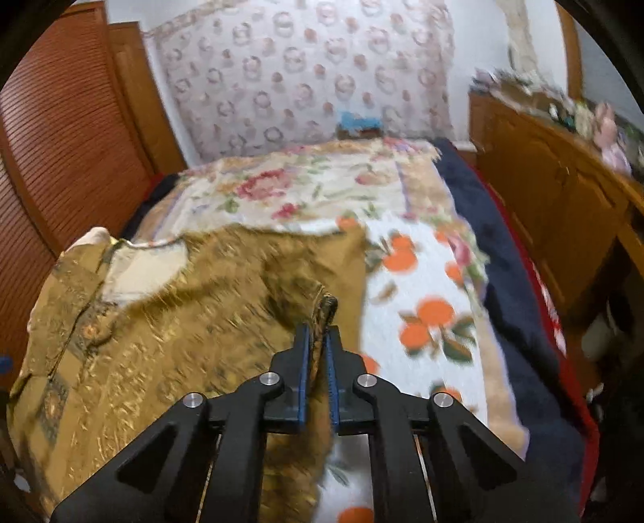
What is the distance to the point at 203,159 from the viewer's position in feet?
6.539

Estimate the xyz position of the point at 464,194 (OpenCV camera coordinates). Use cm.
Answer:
(49.8, -24.1, 69.3)

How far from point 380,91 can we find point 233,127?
47.49 inches

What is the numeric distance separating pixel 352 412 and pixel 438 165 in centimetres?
105.1

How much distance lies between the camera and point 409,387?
12.6cm

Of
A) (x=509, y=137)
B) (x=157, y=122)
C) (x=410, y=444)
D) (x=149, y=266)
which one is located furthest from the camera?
(x=157, y=122)

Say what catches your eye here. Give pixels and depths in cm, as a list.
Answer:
- orange-print blanket (426, 290): 16.9 cm
- sleeve (324, 309): 12.0 cm

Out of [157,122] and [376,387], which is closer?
[376,387]

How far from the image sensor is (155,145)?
1.558 metres

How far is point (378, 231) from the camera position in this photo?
0.222 metres

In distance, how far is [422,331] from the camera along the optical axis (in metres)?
0.149

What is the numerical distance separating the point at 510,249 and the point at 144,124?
231.7 centimetres

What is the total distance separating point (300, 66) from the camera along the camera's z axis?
1.369m

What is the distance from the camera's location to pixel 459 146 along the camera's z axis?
4.965ft

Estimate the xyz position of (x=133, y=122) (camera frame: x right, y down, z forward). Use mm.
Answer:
(-951, -752, 870)

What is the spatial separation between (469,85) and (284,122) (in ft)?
4.963

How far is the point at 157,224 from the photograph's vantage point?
88.8 cm

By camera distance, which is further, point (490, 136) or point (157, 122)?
point (157, 122)
